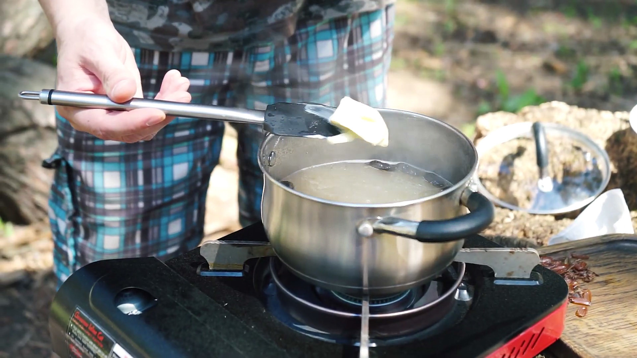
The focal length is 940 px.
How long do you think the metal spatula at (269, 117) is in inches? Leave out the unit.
10.4
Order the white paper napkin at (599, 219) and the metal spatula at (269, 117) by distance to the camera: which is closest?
metal spatula
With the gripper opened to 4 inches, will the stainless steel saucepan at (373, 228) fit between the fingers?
Nope
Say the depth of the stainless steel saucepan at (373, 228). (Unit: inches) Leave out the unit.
26.7
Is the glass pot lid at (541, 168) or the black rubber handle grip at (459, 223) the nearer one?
black rubber handle grip
